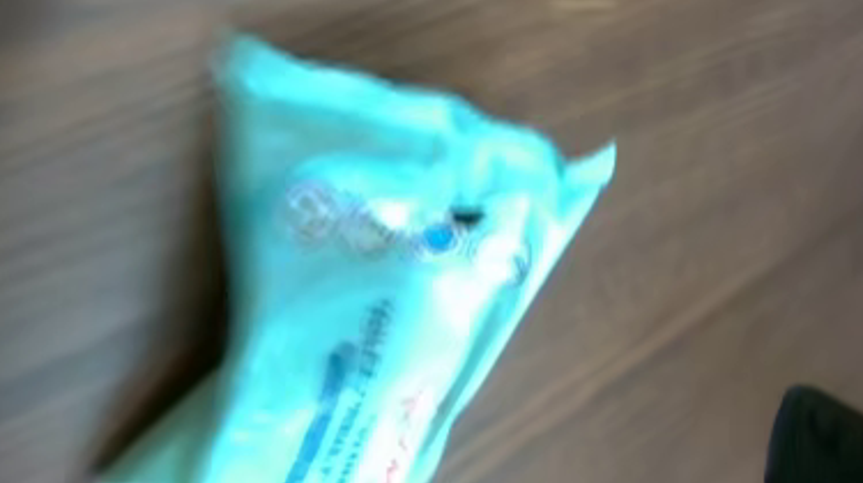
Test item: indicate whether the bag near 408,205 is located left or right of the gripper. Pretty sure it's right.
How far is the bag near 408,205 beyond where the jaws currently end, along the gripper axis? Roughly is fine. 7 cm more.
